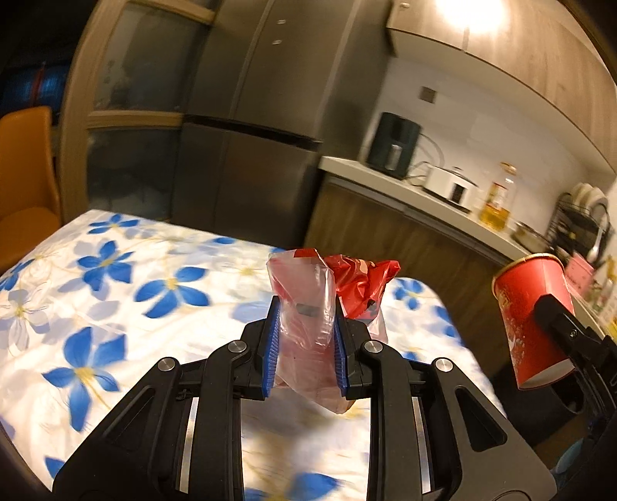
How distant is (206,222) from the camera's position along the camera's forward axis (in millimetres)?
1007

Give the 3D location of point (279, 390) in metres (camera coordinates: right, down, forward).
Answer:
(-0.024, 0.134, 0.186)

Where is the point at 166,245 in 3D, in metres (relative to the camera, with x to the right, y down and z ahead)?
(-0.221, 0.000, 0.329)

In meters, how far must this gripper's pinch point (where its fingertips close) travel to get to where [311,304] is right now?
0.024

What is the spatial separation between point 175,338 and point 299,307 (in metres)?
0.167

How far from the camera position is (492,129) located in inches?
34.92

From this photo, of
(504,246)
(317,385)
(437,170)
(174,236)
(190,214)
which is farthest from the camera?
(190,214)

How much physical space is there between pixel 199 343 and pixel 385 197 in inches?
29.33

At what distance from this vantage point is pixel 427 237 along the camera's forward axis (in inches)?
29.66

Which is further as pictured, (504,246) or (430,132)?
(430,132)

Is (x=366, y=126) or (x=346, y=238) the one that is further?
(x=366, y=126)

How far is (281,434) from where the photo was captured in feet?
0.481

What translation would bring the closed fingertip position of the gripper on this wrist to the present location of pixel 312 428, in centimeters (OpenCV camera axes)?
(0.6, 12.3, 2.7)

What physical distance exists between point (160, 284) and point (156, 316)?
5.5cm

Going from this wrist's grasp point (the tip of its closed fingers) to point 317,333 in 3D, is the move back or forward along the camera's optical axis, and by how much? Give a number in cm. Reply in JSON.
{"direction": "back", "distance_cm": 2.8}

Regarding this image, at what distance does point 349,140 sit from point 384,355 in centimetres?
109.4

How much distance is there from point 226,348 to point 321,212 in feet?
2.785

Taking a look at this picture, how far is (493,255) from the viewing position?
65.2 centimetres

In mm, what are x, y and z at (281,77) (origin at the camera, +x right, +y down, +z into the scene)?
(-84, -581, 658)

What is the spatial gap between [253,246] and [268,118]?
21.51 inches

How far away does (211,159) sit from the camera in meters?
0.888

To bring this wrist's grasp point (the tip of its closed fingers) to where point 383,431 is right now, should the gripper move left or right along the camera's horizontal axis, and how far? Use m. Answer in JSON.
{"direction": "right", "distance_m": 0.020}

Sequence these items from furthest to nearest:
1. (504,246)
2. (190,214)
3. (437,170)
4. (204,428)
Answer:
(190,214)
(437,170)
(504,246)
(204,428)

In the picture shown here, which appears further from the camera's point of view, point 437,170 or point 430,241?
point 437,170

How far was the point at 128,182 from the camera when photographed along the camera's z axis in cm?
87.3

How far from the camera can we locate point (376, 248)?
2.789 ft

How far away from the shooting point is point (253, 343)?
0.269 feet
